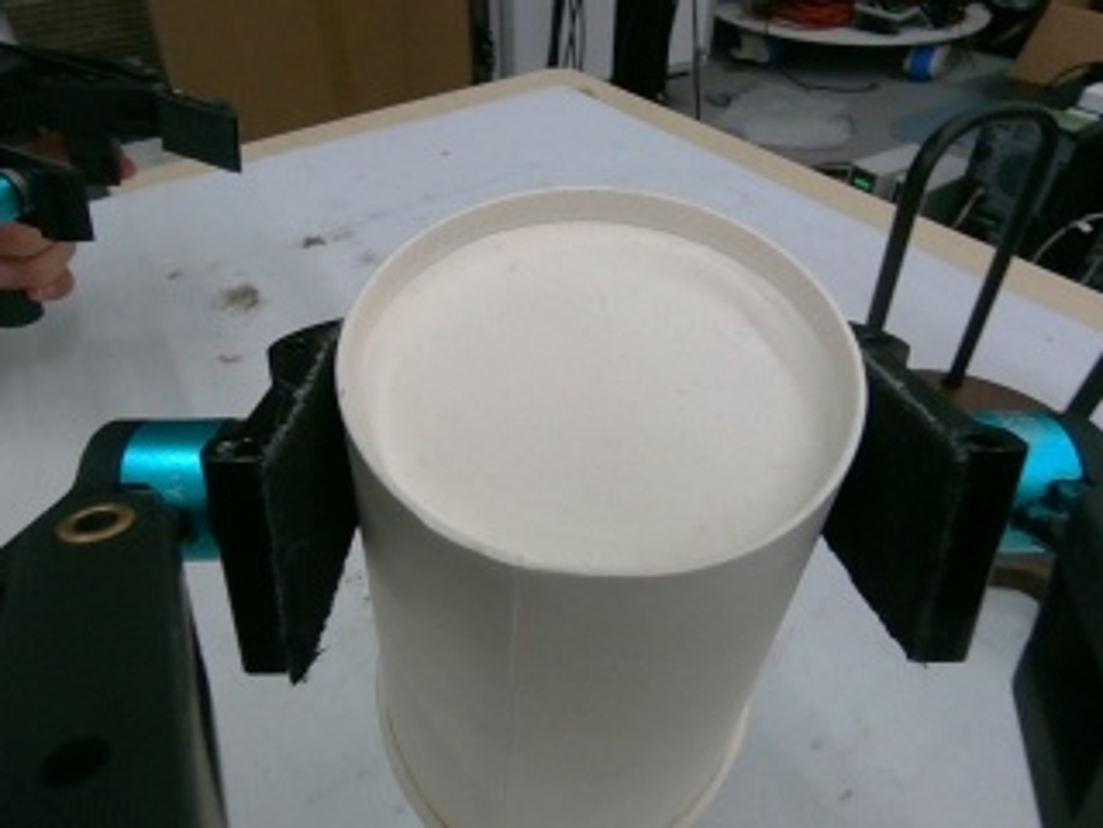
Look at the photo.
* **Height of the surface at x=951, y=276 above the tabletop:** 0.0in.
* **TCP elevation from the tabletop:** 5.3in.
